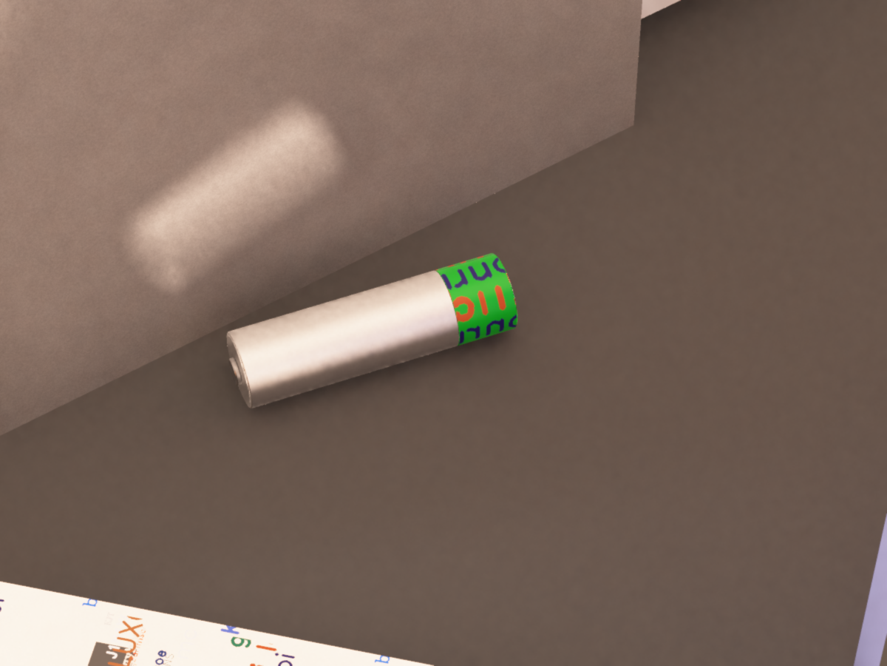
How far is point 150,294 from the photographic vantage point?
0.606 m

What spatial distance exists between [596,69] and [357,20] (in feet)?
0.275

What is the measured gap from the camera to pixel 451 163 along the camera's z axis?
0.636m

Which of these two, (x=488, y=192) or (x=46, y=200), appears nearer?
(x=46, y=200)

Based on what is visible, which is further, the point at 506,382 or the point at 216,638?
the point at 506,382

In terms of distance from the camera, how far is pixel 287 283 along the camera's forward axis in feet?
2.074

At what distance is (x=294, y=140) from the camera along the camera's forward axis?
59.6cm

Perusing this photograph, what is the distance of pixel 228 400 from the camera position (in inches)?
24.28

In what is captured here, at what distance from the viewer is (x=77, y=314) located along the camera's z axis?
59.6cm

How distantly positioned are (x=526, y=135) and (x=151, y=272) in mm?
102

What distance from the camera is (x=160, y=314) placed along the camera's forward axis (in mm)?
613

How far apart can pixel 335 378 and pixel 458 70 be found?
0.076 m

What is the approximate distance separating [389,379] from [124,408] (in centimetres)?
6.1

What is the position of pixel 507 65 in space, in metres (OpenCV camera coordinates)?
(0.015, -0.062, 0.621)

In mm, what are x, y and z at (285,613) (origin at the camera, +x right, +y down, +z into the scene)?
(-34, 61, 582)

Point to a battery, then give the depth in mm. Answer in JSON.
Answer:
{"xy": [371, 330], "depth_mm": 608}

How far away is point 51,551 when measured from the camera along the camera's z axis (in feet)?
1.942

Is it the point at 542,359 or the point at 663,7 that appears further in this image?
the point at 663,7
